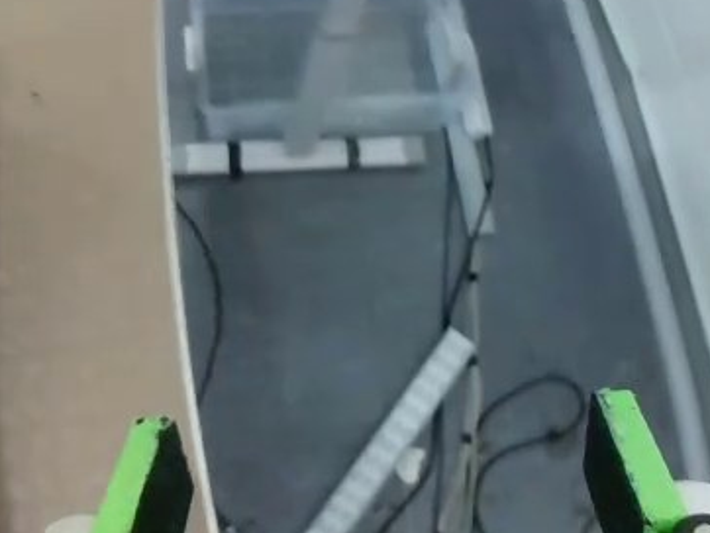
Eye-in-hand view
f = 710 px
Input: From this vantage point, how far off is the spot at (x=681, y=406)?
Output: Depth: 1.3 meters.
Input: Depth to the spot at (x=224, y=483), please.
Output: Around 1.2 meters.
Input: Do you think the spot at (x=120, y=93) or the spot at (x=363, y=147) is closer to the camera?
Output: The spot at (x=120, y=93), I think.
